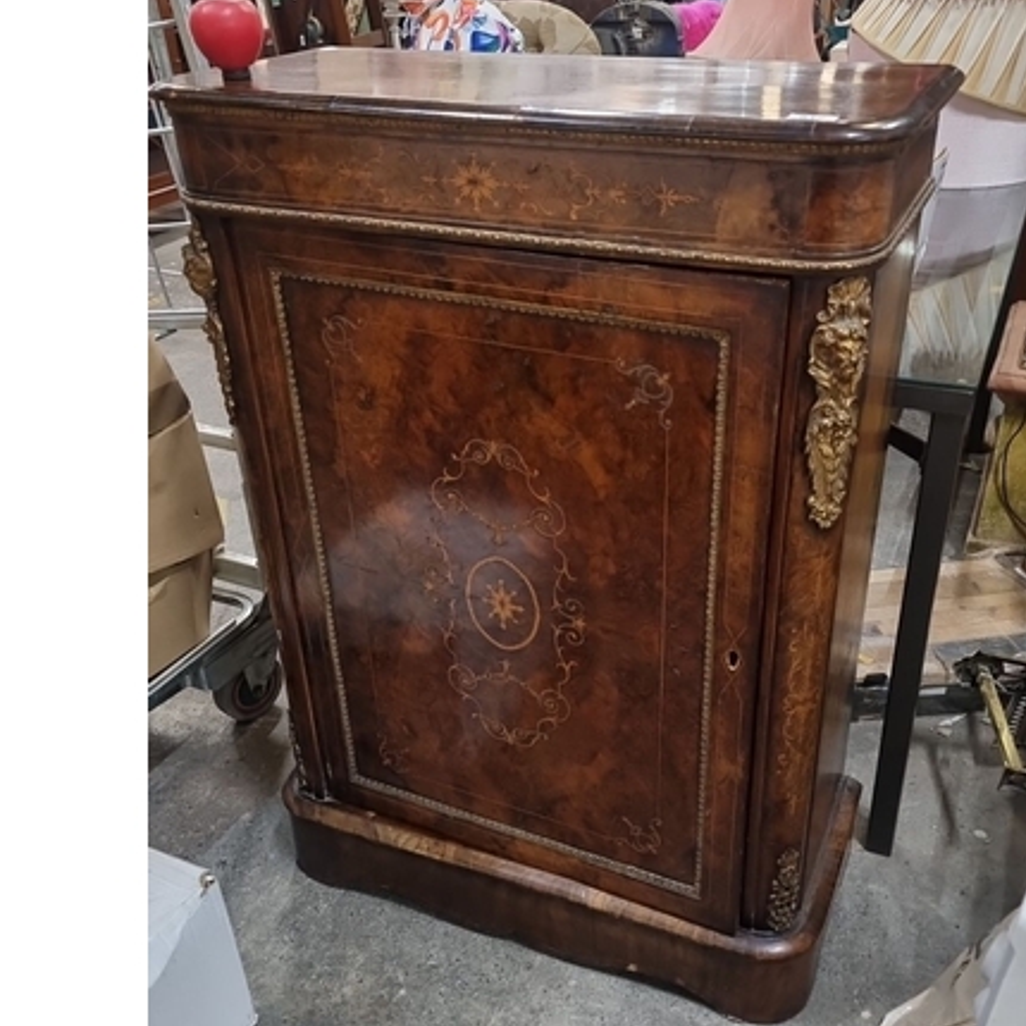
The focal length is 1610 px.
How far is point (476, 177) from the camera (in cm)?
164.6
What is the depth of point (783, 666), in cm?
180.4
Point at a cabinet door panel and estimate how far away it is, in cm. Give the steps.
Pixel: (528, 542)
Edge pixels: (433, 246), (647, 900)
Size in the image = √((647 − 433)² + (900 − 246)²) = 688 px
Actual size ≈ 79.4 cm
Depth = focal length × actual size ÷ size in the image = 1610 × 79.4 ÷ 688 = 185.8 cm
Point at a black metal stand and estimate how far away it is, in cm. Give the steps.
Pixel: (917, 585)
Edge pixels: (879, 853), (946, 390)
Size in the image = √((946 − 879)² + (853 − 390)²) = 468 px
Actual size ≈ 61.6 cm
Depth = focal length × actual size ÷ size in the image = 1610 × 61.6 ÷ 468 = 211.9 cm
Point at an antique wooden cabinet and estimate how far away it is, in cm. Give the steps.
Pixel: (566, 478)
Edge pixels: (509, 63), (638, 972)
Size in the image = √((638 − 509)² + (972 − 63)²) = 918 px
Actual size ≈ 103.2 cm
Depth = focal length × actual size ÷ size in the image = 1610 × 103.2 ÷ 918 = 181.0 cm
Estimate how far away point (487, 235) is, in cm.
167.0
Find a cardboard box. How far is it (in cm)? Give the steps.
Pixel: (177, 521)
Edge pixels: (151, 335), (180, 657)
Size in the image = √((180 − 151)² + (657 − 335)²) = 323 px
Actual size ≈ 45.2 cm
Depth = focal length × actual size ÷ size in the image = 1610 × 45.2 ÷ 323 = 225.3 cm
